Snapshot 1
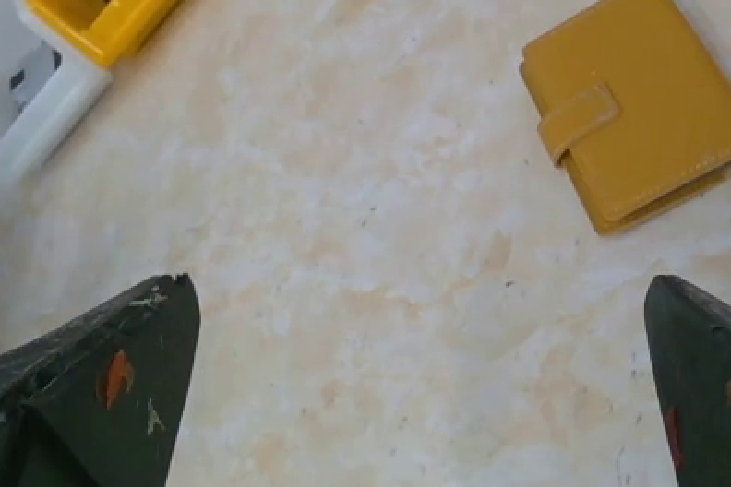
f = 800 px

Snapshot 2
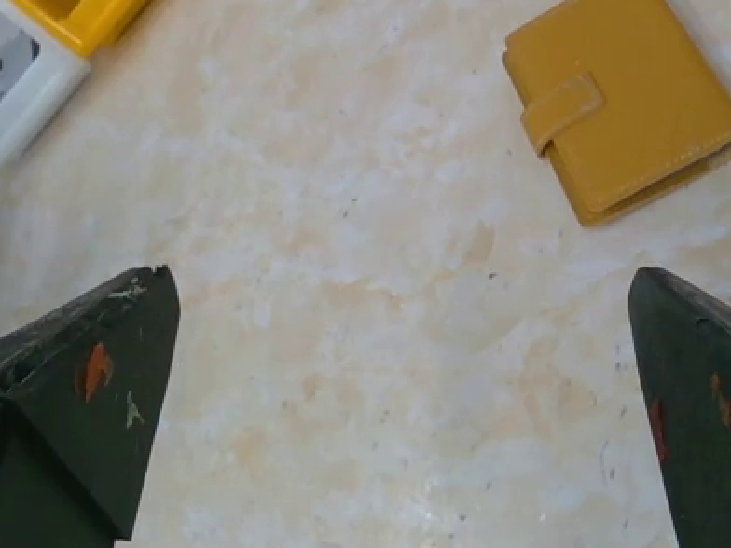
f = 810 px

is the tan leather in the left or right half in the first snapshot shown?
Right.
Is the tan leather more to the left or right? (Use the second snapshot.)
Right.
